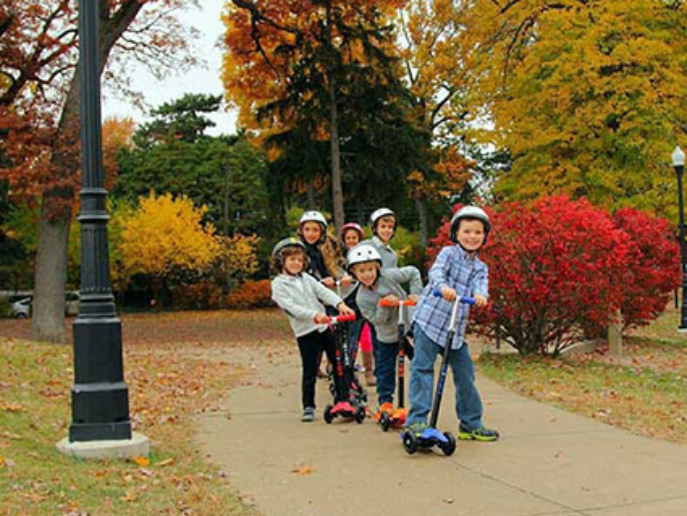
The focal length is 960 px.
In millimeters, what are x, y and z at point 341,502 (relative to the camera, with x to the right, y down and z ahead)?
(-9, 1452, 5713)

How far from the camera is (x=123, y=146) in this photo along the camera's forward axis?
2425 inches

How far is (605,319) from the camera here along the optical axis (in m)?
13.8

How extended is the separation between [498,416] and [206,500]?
12.9 ft

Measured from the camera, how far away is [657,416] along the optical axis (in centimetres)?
903

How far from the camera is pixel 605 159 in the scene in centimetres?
2706

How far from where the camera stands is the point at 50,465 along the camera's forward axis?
6.52 meters

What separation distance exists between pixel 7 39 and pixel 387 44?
12.7 meters

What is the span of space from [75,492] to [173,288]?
141ft

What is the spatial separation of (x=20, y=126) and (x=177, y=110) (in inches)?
1724

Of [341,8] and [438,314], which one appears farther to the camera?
[341,8]

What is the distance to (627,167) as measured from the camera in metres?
26.9

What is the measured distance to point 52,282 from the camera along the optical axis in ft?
66.6

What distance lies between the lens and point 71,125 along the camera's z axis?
20199 millimetres

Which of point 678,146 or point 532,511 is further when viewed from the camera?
point 678,146

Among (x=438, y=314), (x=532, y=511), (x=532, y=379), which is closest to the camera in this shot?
(x=532, y=511)

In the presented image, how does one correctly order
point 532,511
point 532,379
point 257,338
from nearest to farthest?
point 532,511 < point 532,379 < point 257,338

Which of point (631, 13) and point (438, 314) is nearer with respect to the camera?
point (438, 314)

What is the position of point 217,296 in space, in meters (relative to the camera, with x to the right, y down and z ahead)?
(-6.17, 1.90, 47.34)

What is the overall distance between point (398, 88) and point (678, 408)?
22.2m

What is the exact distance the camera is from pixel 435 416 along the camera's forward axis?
7161 mm

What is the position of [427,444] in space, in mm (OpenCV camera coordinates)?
(612, 1354, 6968)

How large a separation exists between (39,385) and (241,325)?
19957 millimetres
